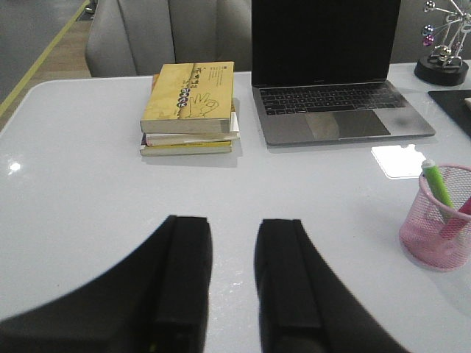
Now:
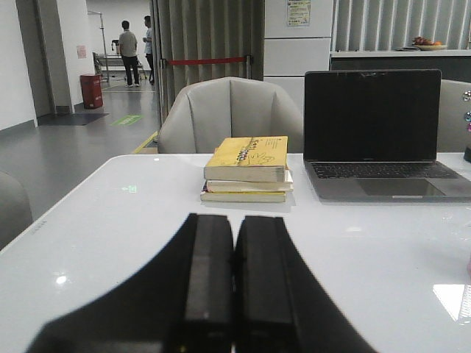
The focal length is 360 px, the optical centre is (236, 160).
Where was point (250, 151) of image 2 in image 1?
[192, 90]
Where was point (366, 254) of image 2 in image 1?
[309, 221]
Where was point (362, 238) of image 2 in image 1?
[306, 199]
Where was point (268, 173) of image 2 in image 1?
[212, 126]
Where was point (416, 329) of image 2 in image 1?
hidden
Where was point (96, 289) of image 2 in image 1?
[37, 296]
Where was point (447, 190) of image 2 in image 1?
[393, 127]
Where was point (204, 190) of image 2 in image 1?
[143, 143]
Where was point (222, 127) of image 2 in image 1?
[161, 30]
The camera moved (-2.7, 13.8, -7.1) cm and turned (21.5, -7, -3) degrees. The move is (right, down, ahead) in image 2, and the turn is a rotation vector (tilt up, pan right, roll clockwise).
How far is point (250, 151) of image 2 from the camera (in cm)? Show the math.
Match in image 1: (192, 90)
Lens distortion: small
Corrected for the turn = (192, 90) rotated by (-21.5, 7, 3) degrees = (237, 226)
Parallax in y = 226 − 151 = 75 px
Pixels from centre = 226 − 160 = 66 px
Depth = (focal length × move down − pixels from centre × move ahead) ÷ parallax = (360 × 13.8 − 66 × (-7.1)) ÷ 75 = (4968 − (-468.6)) ÷ 75 = 5436.6 ÷ 75 = 72.5 cm
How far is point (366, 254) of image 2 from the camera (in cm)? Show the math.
Match in image 1: (309, 221)
Lens distortion: small
Corrected for the turn = (309, 221) rotated by (-21.5, 7, 3) degrees = (364, 389)
Parallax in y = 389 − 254 = 135 px
Pixels from centre = 389 − 160 = 229 px
Depth = (focal length × move down − pixels from centre × move ahead) ÷ parallax = (360 × 13.8 − 229 × (-7.1)) ÷ 135 = (4968 − (-1625.9)) ÷ 135 = 6593.9 ÷ 135 = 48.8 cm
